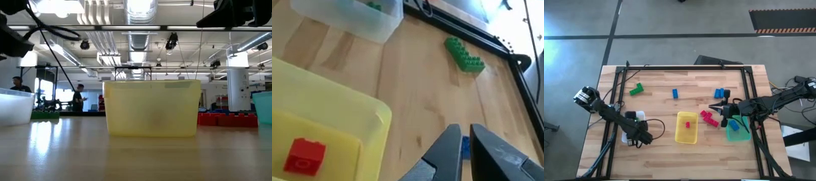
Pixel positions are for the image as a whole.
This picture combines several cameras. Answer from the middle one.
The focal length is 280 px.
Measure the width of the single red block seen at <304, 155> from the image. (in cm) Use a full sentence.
The breadth of the single red block seen at <304, 155> is about 3.1cm.
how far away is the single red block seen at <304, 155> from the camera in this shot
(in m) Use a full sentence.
The single red block seen at <304, 155> lies at roughly 0.268m from the camera.
